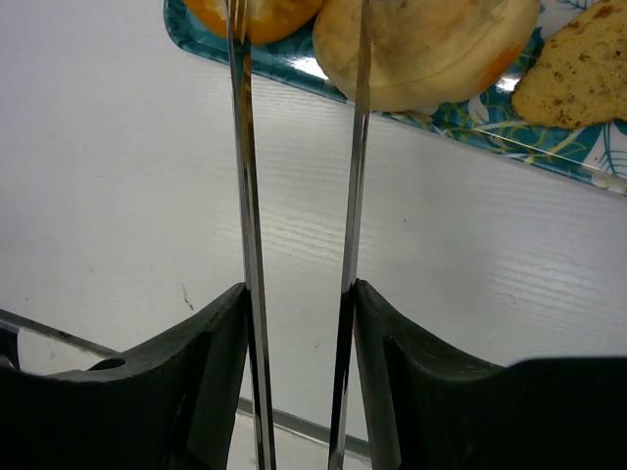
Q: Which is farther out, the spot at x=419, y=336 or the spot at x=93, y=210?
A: The spot at x=93, y=210
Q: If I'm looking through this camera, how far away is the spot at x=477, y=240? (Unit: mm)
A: Approximately 227 millimeters
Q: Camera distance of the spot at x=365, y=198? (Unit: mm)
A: Approximately 245 millimeters
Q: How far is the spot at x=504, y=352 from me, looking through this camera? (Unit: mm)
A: Approximately 236 millimeters
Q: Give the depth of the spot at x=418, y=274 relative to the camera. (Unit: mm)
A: Approximately 244 millimeters
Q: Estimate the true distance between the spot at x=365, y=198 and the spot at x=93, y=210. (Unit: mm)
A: Approximately 236 millimeters
